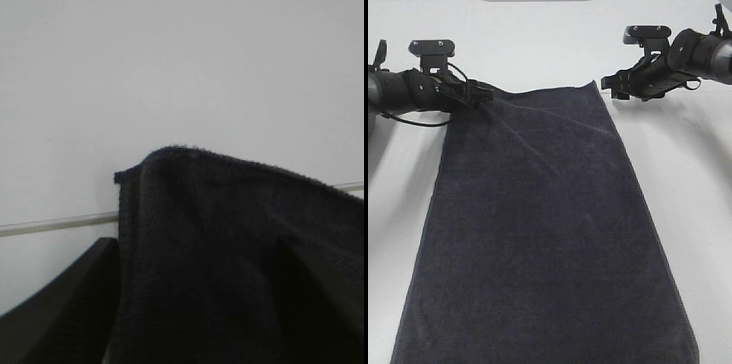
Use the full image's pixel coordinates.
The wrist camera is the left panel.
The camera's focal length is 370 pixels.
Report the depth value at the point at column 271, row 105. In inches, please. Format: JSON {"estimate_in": 8.8}
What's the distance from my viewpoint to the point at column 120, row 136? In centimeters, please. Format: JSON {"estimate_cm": 20.1}
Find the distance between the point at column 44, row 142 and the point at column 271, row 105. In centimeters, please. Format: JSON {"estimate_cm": 13.1}
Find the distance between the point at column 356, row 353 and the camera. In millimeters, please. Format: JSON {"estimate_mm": 67}
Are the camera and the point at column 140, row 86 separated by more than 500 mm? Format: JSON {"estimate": false}
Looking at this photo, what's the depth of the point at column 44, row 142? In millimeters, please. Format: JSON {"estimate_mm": 195}
